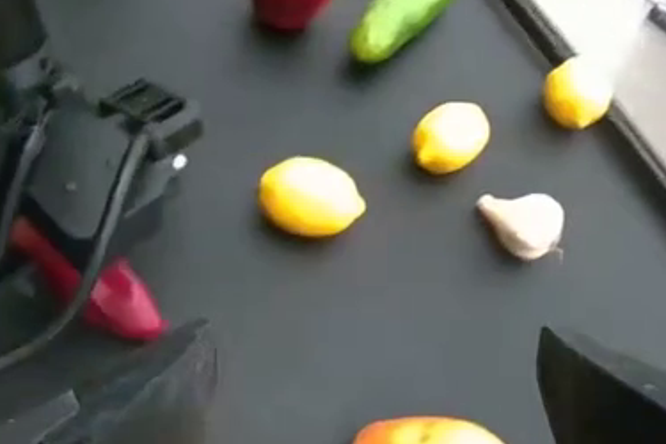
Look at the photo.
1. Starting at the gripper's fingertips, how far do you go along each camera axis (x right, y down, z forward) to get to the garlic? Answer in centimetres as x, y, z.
(13.4, -3.9, 31.5)
